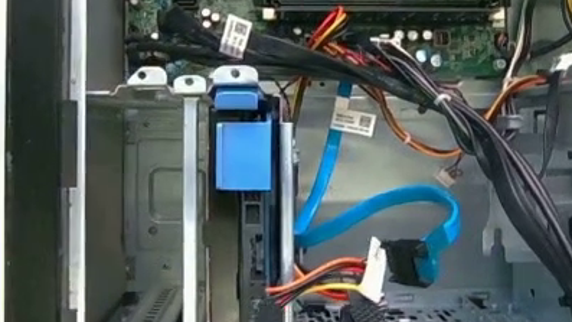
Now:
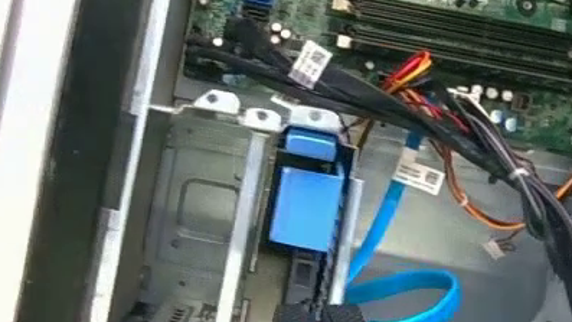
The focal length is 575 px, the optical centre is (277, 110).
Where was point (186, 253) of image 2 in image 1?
[164, 238]
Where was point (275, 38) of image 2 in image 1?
[207, 22]
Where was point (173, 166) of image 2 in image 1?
[137, 161]
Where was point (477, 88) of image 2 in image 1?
[399, 33]
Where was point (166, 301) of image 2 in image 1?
[153, 285]
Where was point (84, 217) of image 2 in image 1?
[47, 199]
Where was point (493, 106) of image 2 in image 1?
[417, 47]
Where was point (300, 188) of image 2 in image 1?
[234, 138]
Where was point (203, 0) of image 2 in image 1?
[134, 1]
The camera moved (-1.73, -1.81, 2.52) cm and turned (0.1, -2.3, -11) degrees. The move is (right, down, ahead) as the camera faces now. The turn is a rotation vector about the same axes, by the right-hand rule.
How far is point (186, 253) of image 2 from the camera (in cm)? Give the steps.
In image 1: (164, 238)
Lens distortion: small
With the camera's turn undone = (164, 238) rotated by (-0.1, 2.3, 11) degrees = (165, 216)
Parallax in y = 216 - 253 = -37 px
Pixels from centre = 216 - 110 = 106 px
Depth = (focal length * move down - pixels from centre * move ahead) / parallax = (575 * (-1.81) - 106 * 2.52) / (-37) = (-1040.75 - 267.12) / (-37) = -1307.87 / (-37) = 35.3 cm
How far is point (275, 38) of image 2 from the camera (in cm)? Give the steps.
In image 1: (207, 22)
Lens distortion: small
With the camera's turn undone = (207, 22) rotated by (-0.1, 2.3, 11) degrees = (248, 14)
Parallax in x = 248 - 275 = -27 px
Pixels from centre = 248 - 277 = -29 px
Depth = (focal length * move right - pixels from centre * move ahead) / parallax = (575 * (-1.73) - (-29) * 2.52) / (-27) = (-994.75 - (-73.08)) / (-27) = -921.67 / (-27) = 34.1 cm
